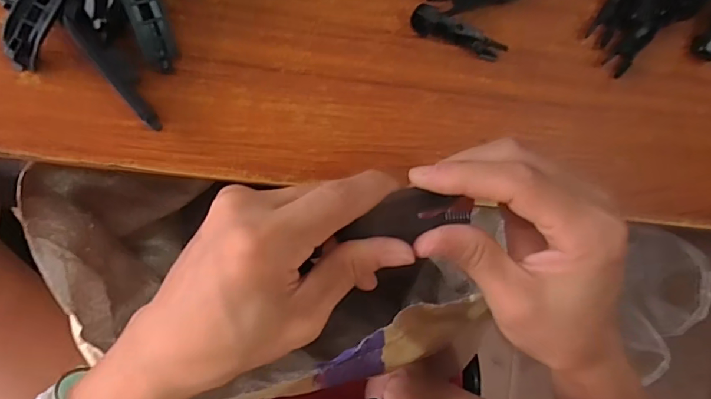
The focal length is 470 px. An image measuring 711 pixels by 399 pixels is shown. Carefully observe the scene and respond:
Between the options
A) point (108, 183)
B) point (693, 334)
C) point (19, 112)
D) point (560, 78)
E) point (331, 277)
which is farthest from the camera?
point (693, 334)

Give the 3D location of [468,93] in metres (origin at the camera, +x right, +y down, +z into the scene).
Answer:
(0.067, -0.063, 0.281)

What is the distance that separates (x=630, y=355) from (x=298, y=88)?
789mm

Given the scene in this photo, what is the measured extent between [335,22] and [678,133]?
227 mm

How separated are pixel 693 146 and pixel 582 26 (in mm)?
107

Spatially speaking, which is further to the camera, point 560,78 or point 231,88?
point 560,78

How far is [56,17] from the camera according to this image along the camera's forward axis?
230 mm

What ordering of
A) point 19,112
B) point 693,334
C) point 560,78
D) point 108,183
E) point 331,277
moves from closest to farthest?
point 331,277 → point 19,112 → point 560,78 → point 108,183 → point 693,334

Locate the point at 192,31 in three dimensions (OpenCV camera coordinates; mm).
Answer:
(-89, -92, 255)

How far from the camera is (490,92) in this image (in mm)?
283

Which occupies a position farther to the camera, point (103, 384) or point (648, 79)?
point (648, 79)

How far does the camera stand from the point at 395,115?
0.272 m

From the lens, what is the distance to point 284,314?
0.177 m

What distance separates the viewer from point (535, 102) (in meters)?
0.289

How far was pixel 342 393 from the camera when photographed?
0.470m

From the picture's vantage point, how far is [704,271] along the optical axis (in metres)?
0.682

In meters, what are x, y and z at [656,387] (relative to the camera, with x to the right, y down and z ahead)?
(0.680, 0.426, 1.083)

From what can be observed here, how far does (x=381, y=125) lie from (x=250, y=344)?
0.147 meters

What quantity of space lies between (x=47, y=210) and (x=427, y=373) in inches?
12.36

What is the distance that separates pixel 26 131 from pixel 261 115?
0.122m

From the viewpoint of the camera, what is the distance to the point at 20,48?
0.743ft

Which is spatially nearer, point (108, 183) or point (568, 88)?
point (568, 88)

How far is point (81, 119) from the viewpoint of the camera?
24.5 centimetres
